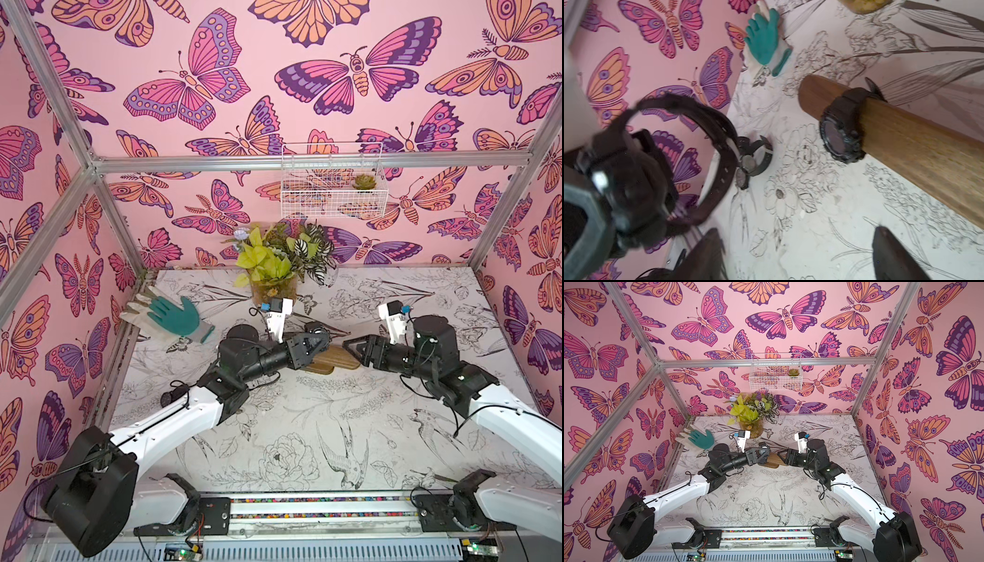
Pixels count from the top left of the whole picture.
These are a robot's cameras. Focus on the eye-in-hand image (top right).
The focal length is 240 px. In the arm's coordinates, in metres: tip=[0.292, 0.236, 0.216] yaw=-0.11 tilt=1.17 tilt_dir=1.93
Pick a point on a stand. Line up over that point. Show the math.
Stand: pixel (943, 161)
Spot straight below the gripper: (964, 247)
Offset right in the picture ≈ 0.022 m, ignoring height (the point only appears left of the landing spot because of the viewpoint)
Offset up in the picture ≈ 0.052 m
Picture right, in the arm's axes = (cos(yaw), sin(yaw)) = (cos(-0.11), sin(-0.11)) = (0.994, -0.110)
Picture up, in the arm's axes = (-sin(yaw), cos(yaw)) = (0.110, 0.994)
Move = offset right × picture right + offset up × picture up = 0.022 × (0.994, -0.110) + 0.052 × (0.110, 0.994) = (0.028, 0.049) m
Goal = tip + move = (0.292, 0.236) + (0.028, 0.049) = (0.320, 0.285) m
Length of the move = √(0.028² + 0.049²) = 0.056 m
Lined up already (within 0.02 m)? 0.056 ≥ 0.02, so no
